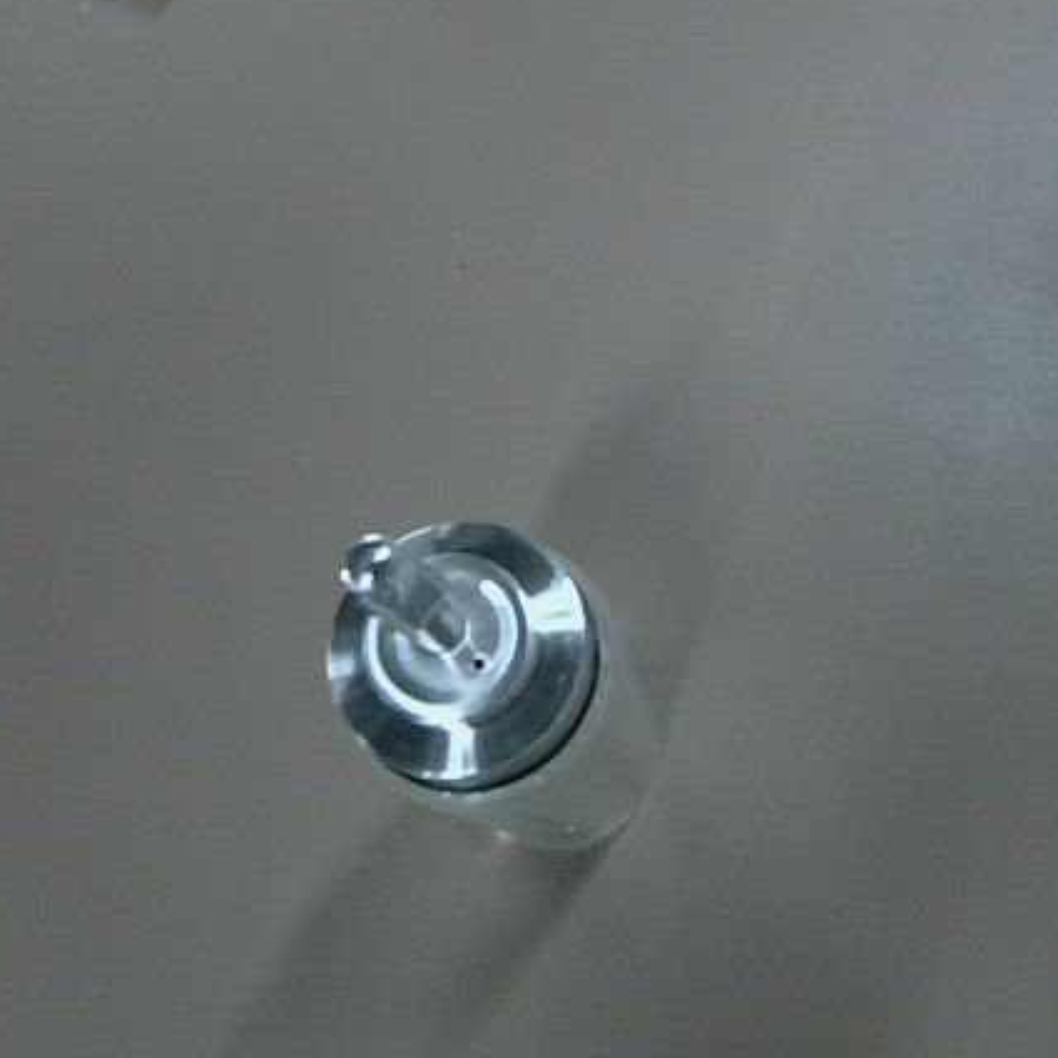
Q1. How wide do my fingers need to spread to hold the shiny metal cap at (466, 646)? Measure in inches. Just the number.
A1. 2.1

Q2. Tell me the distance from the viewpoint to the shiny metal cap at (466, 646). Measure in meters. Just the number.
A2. 0.216

